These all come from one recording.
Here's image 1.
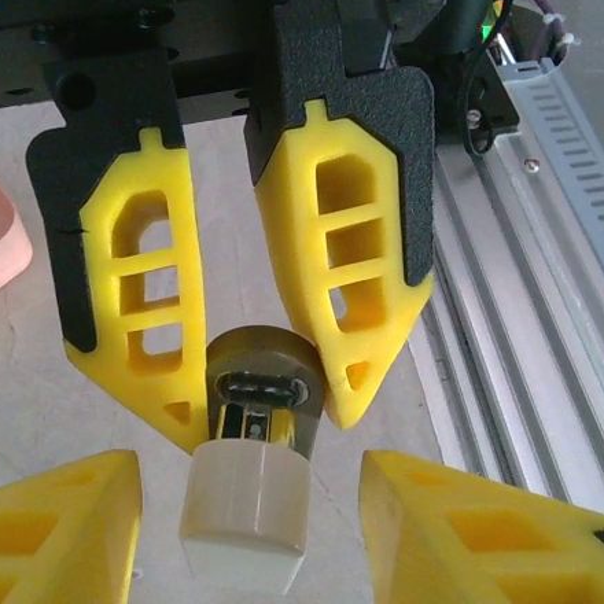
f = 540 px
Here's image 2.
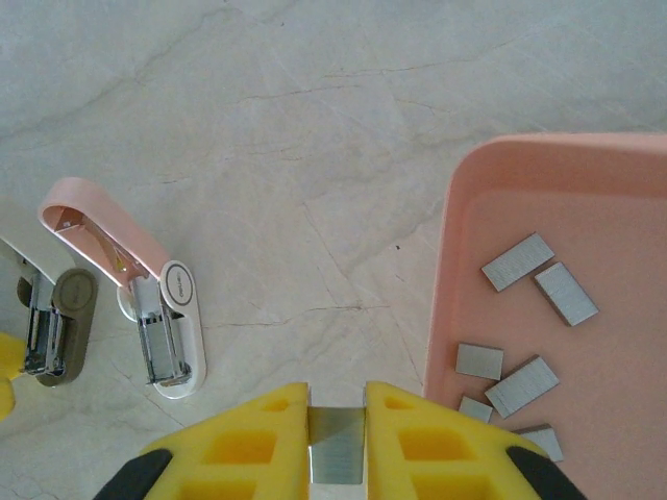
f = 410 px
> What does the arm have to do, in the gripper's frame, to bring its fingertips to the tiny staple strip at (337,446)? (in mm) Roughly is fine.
right 0 / down 9 / back 3
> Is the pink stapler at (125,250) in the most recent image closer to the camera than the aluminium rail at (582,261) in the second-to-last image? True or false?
True
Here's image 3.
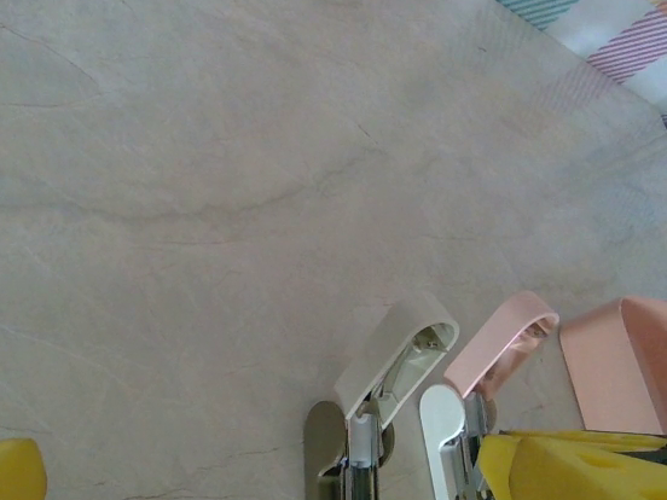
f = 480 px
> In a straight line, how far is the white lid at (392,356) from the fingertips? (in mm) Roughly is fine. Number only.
85
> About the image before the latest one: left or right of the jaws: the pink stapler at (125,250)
left
